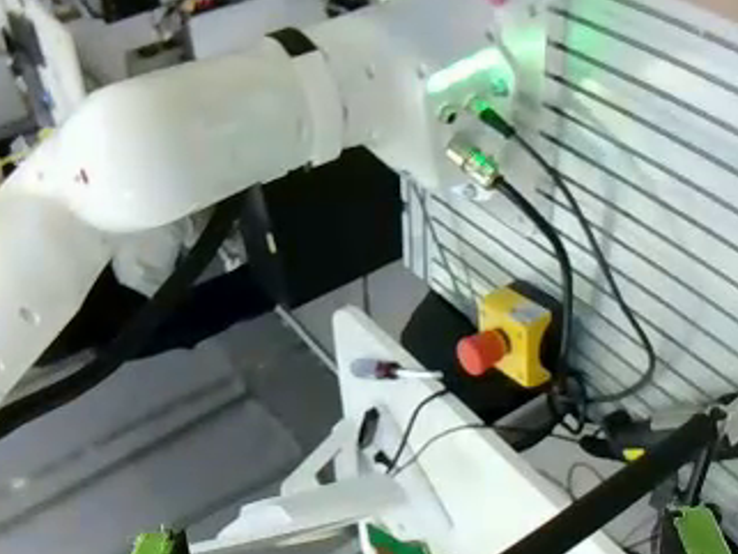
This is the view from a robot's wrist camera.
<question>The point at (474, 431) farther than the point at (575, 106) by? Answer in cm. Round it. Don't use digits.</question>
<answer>Fifteen centimetres</answer>
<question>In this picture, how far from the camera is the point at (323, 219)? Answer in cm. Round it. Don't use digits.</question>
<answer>Two hundred thirty-four centimetres</answer>
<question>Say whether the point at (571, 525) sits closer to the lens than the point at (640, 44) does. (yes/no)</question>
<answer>Yes</answer>
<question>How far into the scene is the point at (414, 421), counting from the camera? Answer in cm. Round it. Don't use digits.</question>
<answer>Ninety-two centimetres</answer>
